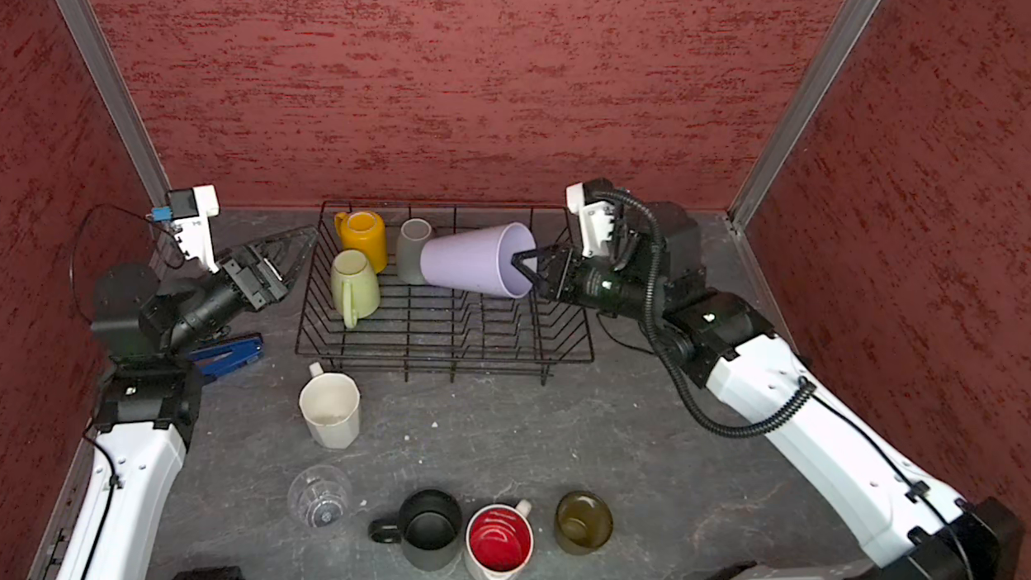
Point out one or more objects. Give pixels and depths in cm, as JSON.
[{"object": "red inside white mug", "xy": [501, 536], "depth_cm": 82.0}, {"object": "clear glass cup", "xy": [319, 494], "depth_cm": 86.2}, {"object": "cream white mug", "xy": [329, 402], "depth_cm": 90.2}, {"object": "olive green glass cup", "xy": [584, 524], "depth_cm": 84.1}, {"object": "black mug", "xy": [428, 524], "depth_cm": 83.4}]
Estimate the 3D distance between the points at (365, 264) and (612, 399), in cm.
46.2
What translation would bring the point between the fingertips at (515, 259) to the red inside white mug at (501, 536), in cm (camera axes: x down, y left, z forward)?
37.9, 0.9, 7.2
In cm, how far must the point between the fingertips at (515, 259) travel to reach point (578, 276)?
10.6
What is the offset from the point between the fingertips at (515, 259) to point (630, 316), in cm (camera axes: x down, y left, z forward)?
6.3, -10.4, -11.9
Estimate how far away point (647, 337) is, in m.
0.56
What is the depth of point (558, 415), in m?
0.96
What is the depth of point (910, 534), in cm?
41.2
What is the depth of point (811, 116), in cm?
106.6
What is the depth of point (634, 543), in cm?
83.5
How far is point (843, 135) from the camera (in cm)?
98.9
